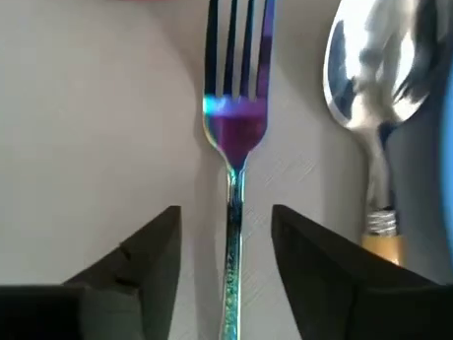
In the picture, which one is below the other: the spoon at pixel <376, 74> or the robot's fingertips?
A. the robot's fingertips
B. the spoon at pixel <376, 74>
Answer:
A
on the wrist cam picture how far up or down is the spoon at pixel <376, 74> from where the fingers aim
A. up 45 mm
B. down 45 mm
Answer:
A
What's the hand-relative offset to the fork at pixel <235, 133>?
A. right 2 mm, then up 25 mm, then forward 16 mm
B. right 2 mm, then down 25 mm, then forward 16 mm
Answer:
A
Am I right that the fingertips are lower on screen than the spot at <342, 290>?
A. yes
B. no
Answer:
B
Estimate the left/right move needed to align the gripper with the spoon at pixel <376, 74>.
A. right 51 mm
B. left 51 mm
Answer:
A
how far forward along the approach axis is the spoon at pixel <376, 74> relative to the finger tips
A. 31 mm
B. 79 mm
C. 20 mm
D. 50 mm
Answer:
C
